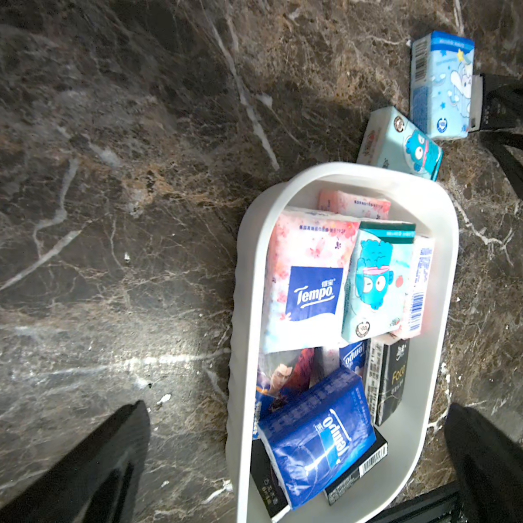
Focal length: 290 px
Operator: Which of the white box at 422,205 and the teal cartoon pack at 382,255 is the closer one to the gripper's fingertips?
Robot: teal cartoon pack
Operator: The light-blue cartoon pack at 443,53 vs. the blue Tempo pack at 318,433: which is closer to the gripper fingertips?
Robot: blue Tempo pack
